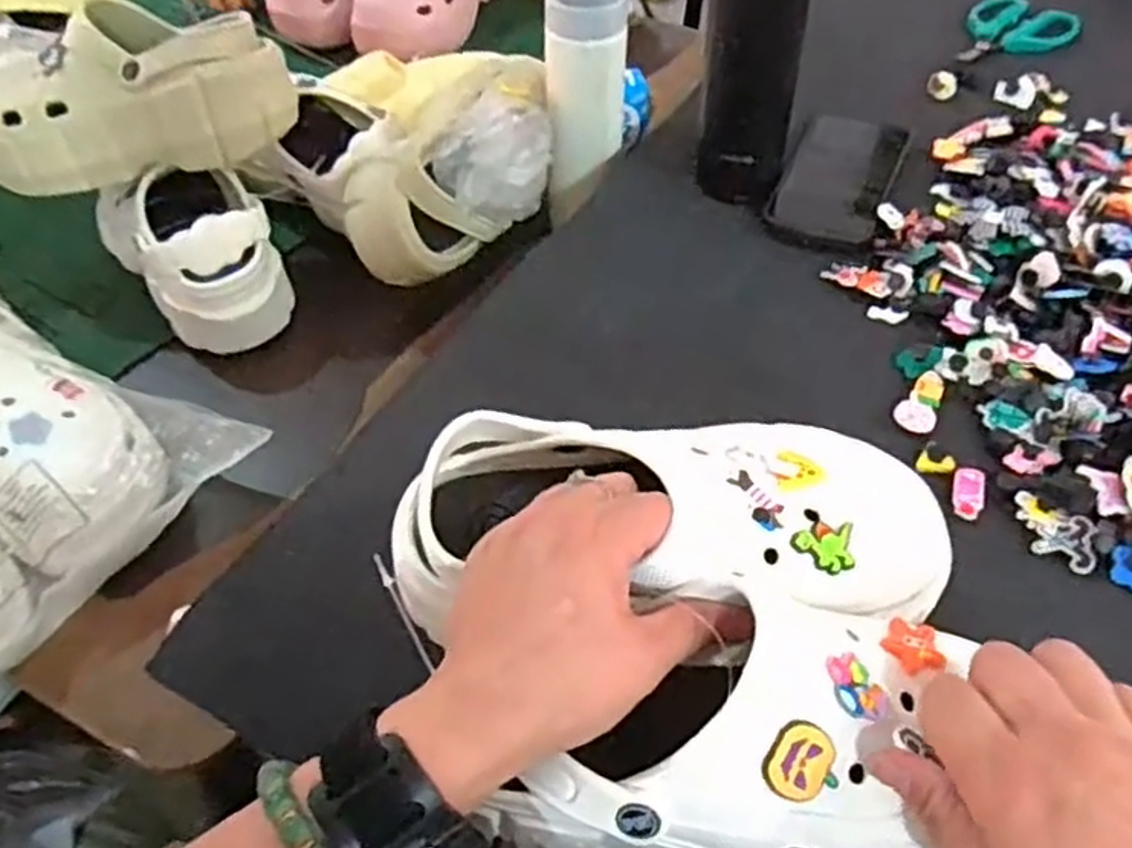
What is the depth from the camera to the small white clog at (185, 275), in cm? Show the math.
Opposite edges: (106, 248), (278, 249)
Real size across the view ≈ 14.1 cm
Apparent size = sqrt((278 - 106)^2 + (249 - 248)^2) = 172 px
Focal length ≈ 920 px
Depth = focal length * real size / apparent size = 920 * 14.1 / 172 = 75.4 cm
